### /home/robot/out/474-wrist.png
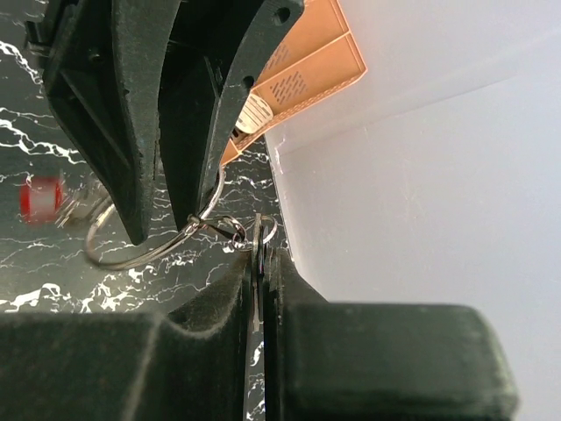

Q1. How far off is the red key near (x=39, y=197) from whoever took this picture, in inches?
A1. 17.2 inches

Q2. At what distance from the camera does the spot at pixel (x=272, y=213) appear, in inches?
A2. 31.3 inches

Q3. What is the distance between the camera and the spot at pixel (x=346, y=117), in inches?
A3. 29.4 inches

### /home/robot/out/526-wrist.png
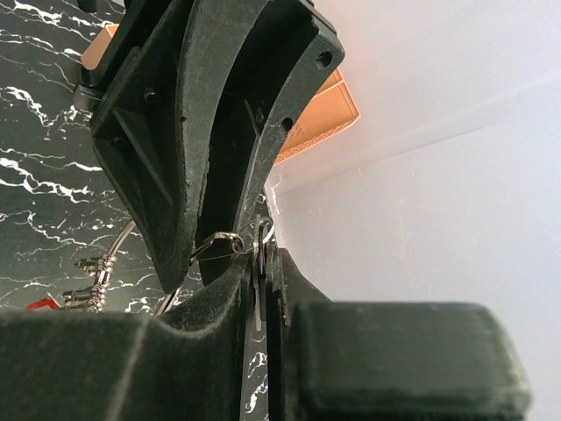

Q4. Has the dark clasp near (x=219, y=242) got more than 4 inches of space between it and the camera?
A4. Yes

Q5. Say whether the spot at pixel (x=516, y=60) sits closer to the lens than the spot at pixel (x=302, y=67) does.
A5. No

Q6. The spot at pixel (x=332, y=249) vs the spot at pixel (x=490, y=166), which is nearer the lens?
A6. The spot at pixel (x=490, y=166)

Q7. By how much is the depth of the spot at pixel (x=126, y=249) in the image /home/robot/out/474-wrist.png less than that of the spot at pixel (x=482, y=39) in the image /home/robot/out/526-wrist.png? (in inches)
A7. 4.2 inches

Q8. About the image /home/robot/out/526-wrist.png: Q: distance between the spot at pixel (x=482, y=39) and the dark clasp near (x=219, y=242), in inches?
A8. 27.1 inches

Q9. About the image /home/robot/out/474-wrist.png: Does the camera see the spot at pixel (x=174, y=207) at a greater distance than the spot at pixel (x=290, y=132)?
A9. No

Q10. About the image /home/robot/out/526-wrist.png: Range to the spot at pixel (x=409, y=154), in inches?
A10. 27.3 inches

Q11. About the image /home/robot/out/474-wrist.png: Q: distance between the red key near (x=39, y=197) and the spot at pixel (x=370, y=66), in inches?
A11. 24.8 inches

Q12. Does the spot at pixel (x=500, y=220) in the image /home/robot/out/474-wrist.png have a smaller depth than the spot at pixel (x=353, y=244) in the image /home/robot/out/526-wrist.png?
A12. Yes

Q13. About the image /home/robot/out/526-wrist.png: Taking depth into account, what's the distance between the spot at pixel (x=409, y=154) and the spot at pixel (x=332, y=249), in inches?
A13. 10.3 inches

